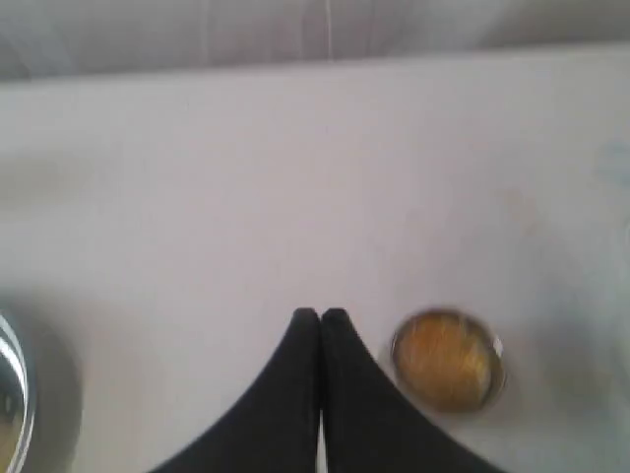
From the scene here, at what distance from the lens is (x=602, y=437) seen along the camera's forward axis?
339 mm

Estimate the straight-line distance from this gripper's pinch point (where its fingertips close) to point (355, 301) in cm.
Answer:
28.3

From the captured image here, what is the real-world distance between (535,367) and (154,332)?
29.4cm

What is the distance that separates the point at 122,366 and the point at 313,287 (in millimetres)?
158

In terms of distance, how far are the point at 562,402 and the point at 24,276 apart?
436 millimetres

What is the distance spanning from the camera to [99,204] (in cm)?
45.7

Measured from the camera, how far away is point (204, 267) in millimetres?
417

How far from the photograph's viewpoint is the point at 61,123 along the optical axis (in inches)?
20.54

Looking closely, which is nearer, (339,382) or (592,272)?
(339,382)

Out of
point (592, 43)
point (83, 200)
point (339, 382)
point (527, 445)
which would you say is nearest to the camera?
point (339, 382)

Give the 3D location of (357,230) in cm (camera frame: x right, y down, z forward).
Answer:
(4.0, 1.4, 43.8)

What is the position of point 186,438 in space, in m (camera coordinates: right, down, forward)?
(-0.088, 0.155, 0.340)

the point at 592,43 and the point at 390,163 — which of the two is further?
the point at 592,43

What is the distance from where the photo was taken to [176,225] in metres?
0.443

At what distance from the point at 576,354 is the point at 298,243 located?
0.235 meters

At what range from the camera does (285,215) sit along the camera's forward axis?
1.474 ft

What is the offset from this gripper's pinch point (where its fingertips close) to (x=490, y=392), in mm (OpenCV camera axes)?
(99, 69, 159)

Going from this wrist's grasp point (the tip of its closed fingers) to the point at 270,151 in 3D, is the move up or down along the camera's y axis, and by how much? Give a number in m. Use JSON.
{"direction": "up", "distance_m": 0.097}

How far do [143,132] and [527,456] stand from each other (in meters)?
0.448

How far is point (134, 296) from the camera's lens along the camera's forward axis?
0.402 meters

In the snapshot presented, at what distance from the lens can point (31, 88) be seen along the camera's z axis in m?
0.556

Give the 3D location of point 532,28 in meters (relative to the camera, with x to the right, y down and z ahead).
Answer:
(0.279, -0.238, 0.625)

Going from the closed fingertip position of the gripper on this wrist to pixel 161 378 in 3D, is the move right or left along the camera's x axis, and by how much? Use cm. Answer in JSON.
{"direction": "left", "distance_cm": 11.4}

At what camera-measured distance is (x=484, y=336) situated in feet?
0.979

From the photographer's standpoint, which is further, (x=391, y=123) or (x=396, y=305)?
(x=391, y=123)

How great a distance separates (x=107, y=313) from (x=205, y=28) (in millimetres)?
374

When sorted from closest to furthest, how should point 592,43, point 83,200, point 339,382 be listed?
point 339,382, point 83,200, point 592,43
